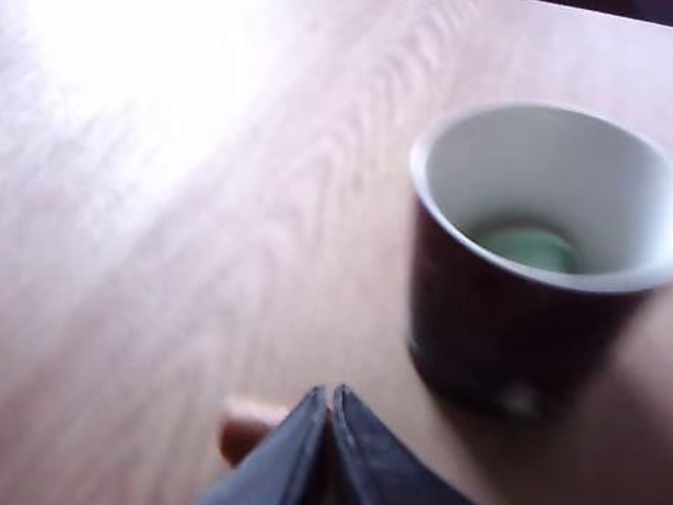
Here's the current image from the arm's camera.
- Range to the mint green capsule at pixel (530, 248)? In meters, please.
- About 0.231 m.
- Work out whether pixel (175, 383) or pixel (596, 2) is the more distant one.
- Probably pixel (596, 2).
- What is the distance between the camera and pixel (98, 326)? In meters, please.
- Pixel (98, 326) sits about 0.241 m away.
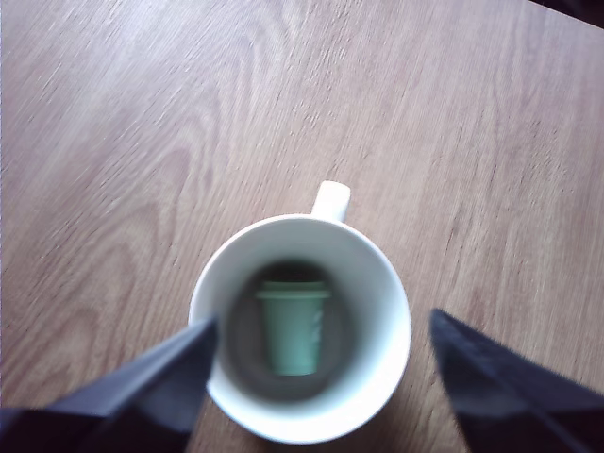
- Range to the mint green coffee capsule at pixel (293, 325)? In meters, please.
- About 0.199 m.
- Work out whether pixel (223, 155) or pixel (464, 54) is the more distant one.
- Probably pixel (464, 54).
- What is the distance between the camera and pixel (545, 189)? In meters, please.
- Pixel (545, 189) sits about 0.276 m away.
